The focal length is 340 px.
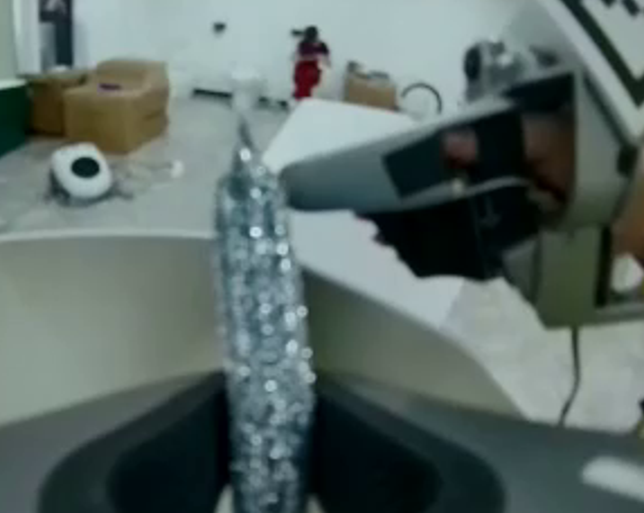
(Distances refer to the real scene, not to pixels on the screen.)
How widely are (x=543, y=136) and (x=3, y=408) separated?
0.27 meters

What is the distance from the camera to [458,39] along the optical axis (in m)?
3.70

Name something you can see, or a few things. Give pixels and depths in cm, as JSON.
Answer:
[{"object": "scrubber", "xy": [266, 327], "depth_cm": 8.5}]

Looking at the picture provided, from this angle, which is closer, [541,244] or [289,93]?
[541,244]

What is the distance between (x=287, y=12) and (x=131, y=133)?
2794mm

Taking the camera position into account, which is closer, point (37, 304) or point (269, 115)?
point (37, 304)

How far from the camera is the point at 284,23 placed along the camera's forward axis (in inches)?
144.14

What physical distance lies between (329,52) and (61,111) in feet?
9.86

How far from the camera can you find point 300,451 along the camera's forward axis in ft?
0.28

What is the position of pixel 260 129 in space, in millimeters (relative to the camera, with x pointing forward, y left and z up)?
(3356, 634, 1344)

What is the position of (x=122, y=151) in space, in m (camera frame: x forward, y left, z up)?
(2.147, 1.470, 0.760)

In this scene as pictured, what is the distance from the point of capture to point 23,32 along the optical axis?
1929mm

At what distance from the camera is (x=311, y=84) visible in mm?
3718

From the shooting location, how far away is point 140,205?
5.474 feet

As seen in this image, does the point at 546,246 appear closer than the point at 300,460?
No

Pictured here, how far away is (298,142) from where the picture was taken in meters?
1.34

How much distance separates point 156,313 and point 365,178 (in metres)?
0.12

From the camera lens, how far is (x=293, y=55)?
12.060 feet
